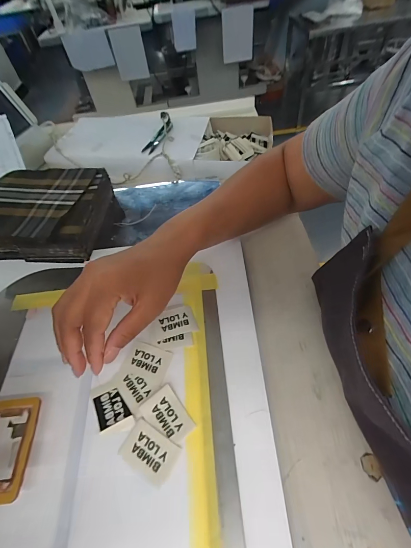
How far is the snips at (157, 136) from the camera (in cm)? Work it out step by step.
Opposite edges: (169, 114), (148, 154)
Real size ≈ 8.7 cm
Size in pixels = √((169 − 148)² + (154 − 114)²) = 45 px
Focal length ≈ 280 px
Depth = focal length × real size / size in pixels = 280 × 8.7 / 45 = 54.1 cm
